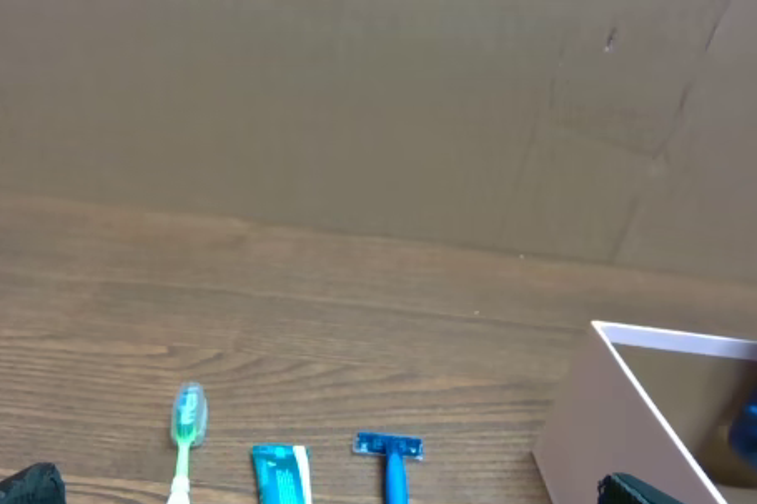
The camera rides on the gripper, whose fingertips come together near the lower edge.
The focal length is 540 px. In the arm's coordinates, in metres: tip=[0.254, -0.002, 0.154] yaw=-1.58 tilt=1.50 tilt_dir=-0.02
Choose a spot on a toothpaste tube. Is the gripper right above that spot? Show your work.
Toothpaste tube: at (283, 466)
Going straight down, the gripper lands: below the picture
Offset right in the picture: about -0.003 m
Offset up in the picture: about 0.148 m
Picture right, in the arm's axes = (cos(yaw), sin(yaw)) = (cos(-1.58), sin(-1.58)) = (-0.009, -1.000)
Picture up, in the arm's axes = (-sin(yaw), cos(yaw)) = (1.000, -0.009)
Move = offset right * picture right + offset up * picture up = -0.003 * (-0.009, -1.000) + 0.148 * (1.000, -0.009) = (0.148, 0.002) m
New position = tip + move = (0.254, -0.002) + (0.148, 0.002) = (0.402, 0.000) m
Length of the move = sqrt(0.148^2 + 0.002^2) = 0.148 m
Lined up (within 0.02 m)? 0.148 >= 0.02, so no
